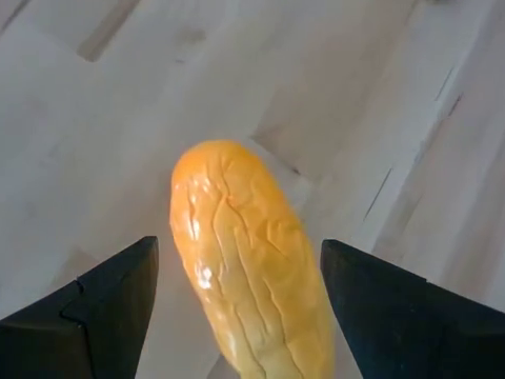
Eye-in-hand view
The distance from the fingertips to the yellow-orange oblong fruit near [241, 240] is 1.2 centimetres.
